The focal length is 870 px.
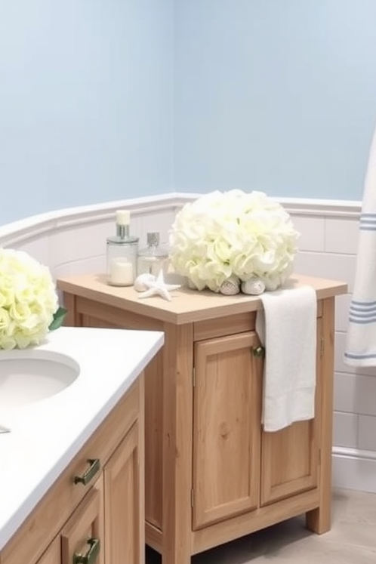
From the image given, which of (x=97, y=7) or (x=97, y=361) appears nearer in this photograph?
(x=97, y=361)

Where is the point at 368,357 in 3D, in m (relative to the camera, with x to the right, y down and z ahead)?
(0.57, 0.24, 2.80)

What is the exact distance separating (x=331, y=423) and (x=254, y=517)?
1.22 feet

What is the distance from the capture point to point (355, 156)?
288 centimetres

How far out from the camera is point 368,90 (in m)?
2.84

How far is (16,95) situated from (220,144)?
1.02 m

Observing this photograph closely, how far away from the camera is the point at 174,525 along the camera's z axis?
7.70ft

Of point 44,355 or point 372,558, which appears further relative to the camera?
point 372,558

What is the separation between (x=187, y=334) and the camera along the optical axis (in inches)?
88.6

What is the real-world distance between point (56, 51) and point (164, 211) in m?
0.84

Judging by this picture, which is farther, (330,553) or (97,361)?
(330,553)

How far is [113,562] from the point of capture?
1.67m

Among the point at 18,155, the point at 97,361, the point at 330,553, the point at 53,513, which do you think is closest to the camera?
the point at 53,513

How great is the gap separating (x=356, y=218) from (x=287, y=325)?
0.67 metres

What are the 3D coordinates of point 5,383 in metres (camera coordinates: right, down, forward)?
(-0.37, 0.20, 1.76)

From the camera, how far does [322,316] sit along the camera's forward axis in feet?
8.38

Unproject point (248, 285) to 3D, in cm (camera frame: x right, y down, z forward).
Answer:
(16, 1, 236)

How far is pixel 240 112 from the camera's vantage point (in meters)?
2.99

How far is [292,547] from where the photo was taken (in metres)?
2.64

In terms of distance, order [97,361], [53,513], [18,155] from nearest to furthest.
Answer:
[53,513], [97,361], [18,155]

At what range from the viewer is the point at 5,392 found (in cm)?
176

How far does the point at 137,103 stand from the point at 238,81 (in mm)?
380

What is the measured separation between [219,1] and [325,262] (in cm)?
96
